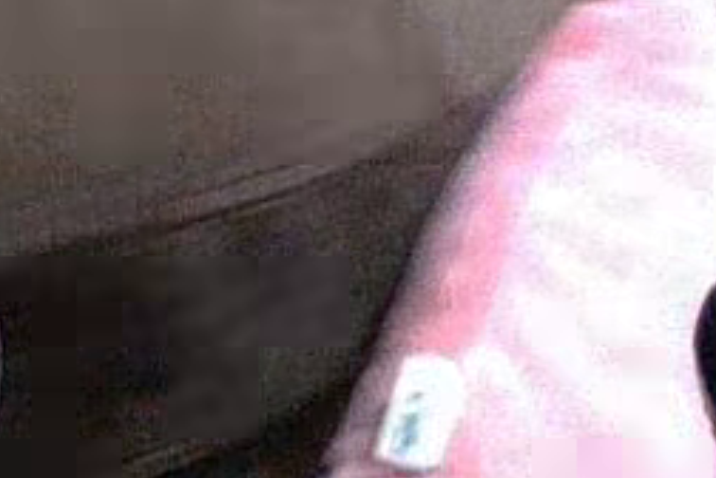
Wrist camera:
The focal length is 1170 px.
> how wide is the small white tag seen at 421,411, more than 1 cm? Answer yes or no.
Yes
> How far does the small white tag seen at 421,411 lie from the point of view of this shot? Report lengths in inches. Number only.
13.1
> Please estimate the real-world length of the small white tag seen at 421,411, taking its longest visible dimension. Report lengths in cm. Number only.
3.5
